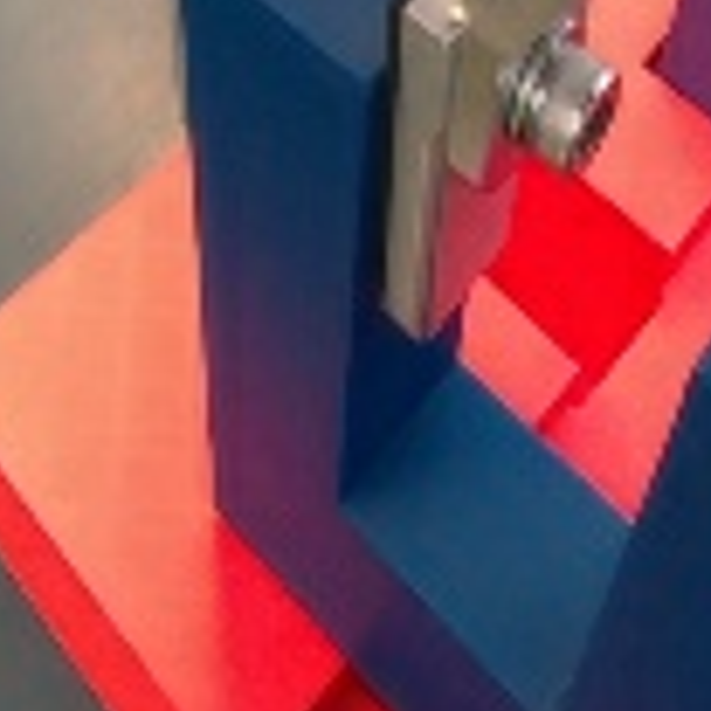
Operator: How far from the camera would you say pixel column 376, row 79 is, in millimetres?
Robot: 122 millimetres
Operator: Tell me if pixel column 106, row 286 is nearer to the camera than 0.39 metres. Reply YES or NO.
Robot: YES
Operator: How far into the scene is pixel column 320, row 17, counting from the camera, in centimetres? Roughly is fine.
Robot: 13 centimetres
